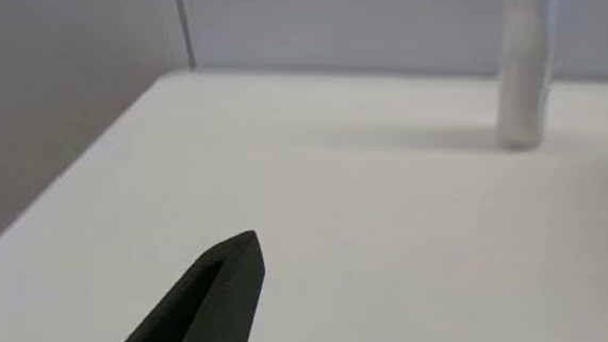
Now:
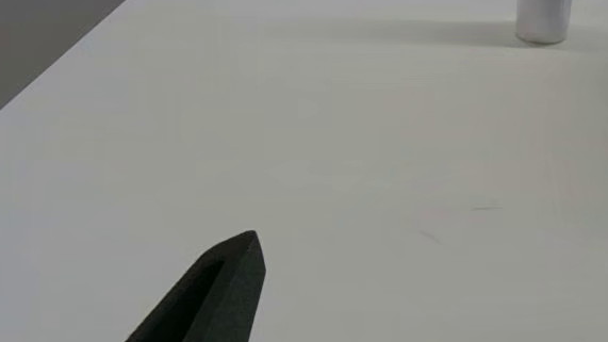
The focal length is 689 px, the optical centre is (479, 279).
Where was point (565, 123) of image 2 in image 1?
[543, 228]
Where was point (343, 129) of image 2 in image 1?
[334, 238]
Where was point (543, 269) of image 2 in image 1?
out of view
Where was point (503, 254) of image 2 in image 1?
out of view
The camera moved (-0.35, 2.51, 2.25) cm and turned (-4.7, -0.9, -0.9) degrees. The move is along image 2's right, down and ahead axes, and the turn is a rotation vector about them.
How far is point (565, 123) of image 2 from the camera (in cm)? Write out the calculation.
Match in image 1: (543, 228)
Lens distortion: small
With the camera's turn undone = (543, 228) rotated by (4.7, 0.9, 0.9) degrees = (556, 172)
Parallax in y = 172 - 123 = 49 px
Pixels from centre = 172 - 279 = -107 px
Depth = (focal length * move down - pixels from centre * move ahead) / parallax = (689 * 2.51 - (-107) * 2.25) / 49 = (1729.39 - (-240.75)) / 49 = 1970.14 / 49 = 40.2 cm
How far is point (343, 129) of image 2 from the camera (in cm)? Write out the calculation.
Match in image 1: (334, 238)
Lens distortion: small
With the camera's turn undone = (334, 238) rotated by (4.7, 0.9, 0.9) degrees = (345, 179)
Parallax in y = 179 - 129 = 50 px
Pixels from centre = 179 - 279 = -100 px
Depth = (focal length * move down - pixels from centre * move ahead) / parallax = (689 * 2.51 - (-100) * 2.25) / 50 = (1729.39 - (-225)) / 50 = 1954.39 / 50 = 39.1 cm
